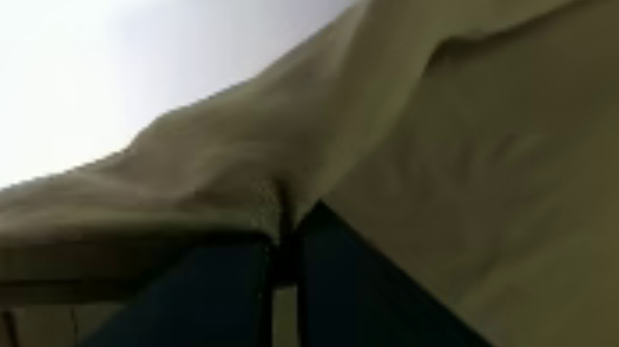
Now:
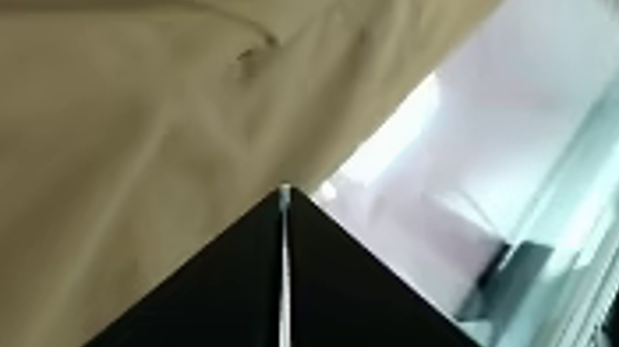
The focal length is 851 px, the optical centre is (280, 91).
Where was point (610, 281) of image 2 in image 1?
out of view
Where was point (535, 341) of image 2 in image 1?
out of view
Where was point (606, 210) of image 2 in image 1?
out of view
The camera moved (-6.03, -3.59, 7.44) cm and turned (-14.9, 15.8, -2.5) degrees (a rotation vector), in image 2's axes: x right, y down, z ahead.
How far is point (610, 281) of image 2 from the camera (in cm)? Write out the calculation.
In image 1: out of view, so can't triangulate
Estimated depth ≈ 76.3 cm
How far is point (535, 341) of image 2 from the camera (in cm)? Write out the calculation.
In image 1: out of view, so can't triangulate
Estimated depth ≈ 66.5 cm
